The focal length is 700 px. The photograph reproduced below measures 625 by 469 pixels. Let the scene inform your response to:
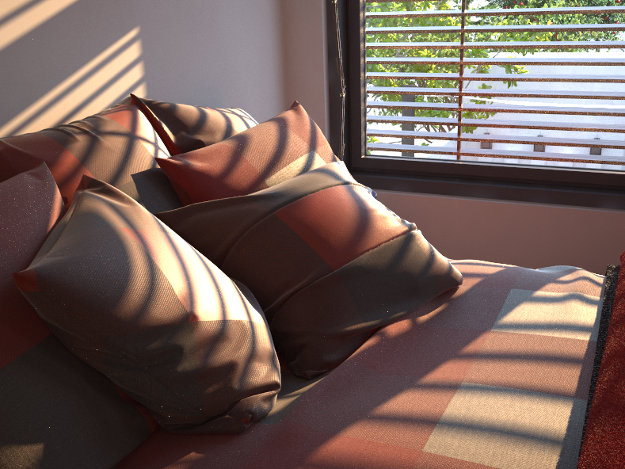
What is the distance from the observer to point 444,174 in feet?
11.0

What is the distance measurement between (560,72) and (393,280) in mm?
1764

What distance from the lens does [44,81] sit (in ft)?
6.72

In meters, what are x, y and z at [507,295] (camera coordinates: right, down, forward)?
(0.52, 0.16, 1.87)

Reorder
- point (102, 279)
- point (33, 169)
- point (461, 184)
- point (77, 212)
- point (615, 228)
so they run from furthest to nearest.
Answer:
1. point (461, 184)
2. point (615, 228)
3. point (33, 169)
4. point (77, 212)
5. point (102, 279)

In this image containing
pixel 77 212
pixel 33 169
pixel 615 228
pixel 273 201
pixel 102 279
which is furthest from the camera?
pixel 615 228

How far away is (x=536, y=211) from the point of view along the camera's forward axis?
121 inches

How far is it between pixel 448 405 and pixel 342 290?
415 millimetres

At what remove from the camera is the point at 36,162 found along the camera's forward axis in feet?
5.48

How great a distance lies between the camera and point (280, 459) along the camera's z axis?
1.20 meters

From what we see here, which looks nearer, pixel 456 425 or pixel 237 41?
pixel 456 425

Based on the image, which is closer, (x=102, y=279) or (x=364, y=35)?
(x=102, y=279)

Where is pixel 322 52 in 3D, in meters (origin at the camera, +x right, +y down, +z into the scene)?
(0.05, -0.85, 3.28)

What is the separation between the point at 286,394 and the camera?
1.49m

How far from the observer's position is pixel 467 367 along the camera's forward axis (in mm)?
1491

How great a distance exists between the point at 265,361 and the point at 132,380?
0.96 ft

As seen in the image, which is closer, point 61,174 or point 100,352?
point 100,352

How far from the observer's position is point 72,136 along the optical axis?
5.92 feet

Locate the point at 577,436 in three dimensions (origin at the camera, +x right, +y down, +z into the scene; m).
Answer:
(0.46, 0.35, 1.20)

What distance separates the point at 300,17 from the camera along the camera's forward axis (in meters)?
3.28

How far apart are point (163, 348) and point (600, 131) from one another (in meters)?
2.41

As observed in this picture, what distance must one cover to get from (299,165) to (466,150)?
1393mm

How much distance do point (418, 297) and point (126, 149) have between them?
2.86 feet
